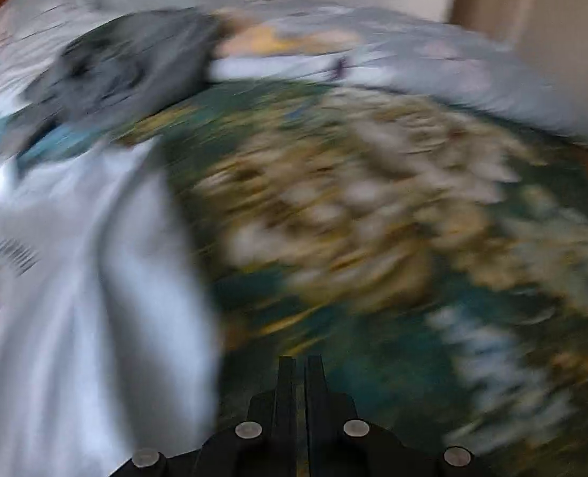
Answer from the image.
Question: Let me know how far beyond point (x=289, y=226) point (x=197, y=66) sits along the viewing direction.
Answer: Estimated 16.1 cm.

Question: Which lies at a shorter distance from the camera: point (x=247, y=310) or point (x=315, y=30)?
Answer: That's point (x=247, y=310).

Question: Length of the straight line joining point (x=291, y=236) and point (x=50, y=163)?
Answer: About 33.7 cm, straight-line.

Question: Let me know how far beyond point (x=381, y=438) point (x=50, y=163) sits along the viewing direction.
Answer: Roughly 26.5 cm farther from the camera.

